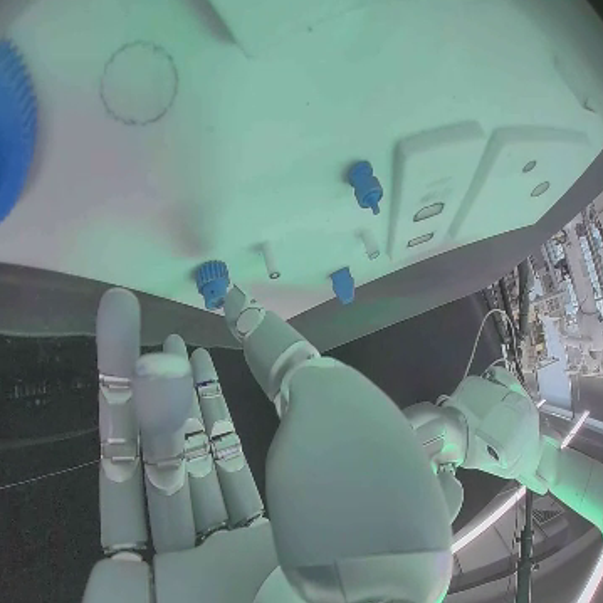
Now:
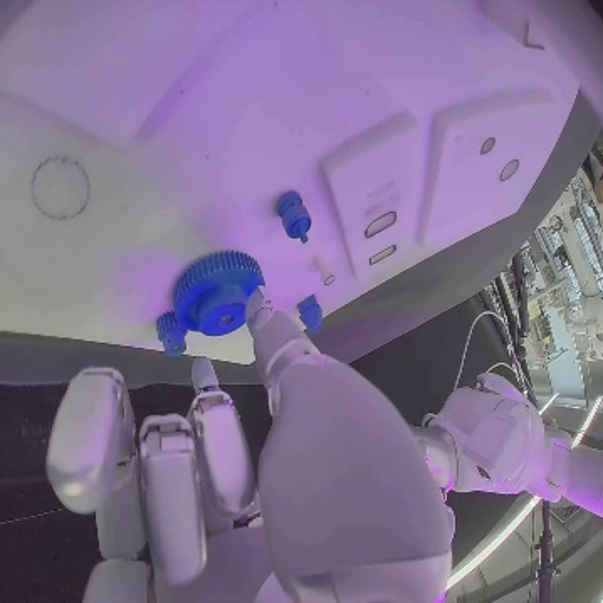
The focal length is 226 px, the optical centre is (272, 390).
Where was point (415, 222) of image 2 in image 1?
[454, 216]
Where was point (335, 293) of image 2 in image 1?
[369, 268]
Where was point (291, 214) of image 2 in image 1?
[363, 184]
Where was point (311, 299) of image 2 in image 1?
[345, 271]
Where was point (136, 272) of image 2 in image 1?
[193, 211]
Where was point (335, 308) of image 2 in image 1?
[365, 281]
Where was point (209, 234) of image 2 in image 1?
[279, 185]
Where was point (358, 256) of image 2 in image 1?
[401, 237]
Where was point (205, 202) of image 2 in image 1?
[288, 150]
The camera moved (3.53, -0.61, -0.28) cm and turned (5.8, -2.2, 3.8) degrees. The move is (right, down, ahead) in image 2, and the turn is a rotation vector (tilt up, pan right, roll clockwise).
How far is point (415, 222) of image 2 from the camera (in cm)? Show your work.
Same point in image 1: (454, 216)
Lens distortion: too large to triangulate
Depth by eye ≈ 13.8 cm
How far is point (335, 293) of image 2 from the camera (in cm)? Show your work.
Same point in image 1: (369, 268)
Lens distortion: too large to triangulate
Depth by eye ≈ 21.6 cm
